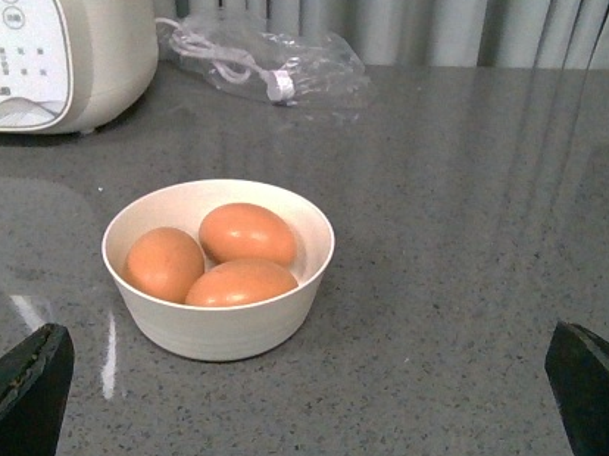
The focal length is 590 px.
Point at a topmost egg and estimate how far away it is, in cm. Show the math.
Location: (241, 230)
Edges: (199, 231), (293, 235)
Size in pixels = √((293 - 199)² + (235 - 231)²) = 94 px
Physical size ≈ 5.4 cm
Distance from the camera = focal length × physical size / size in pixels = 590 × 5.4 / 94 = 33.9 cm
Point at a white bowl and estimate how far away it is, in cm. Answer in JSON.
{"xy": [193, 333], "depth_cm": 26.9}
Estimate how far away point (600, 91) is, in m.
0.639
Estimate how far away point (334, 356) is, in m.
0.293
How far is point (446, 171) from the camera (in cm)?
47.4
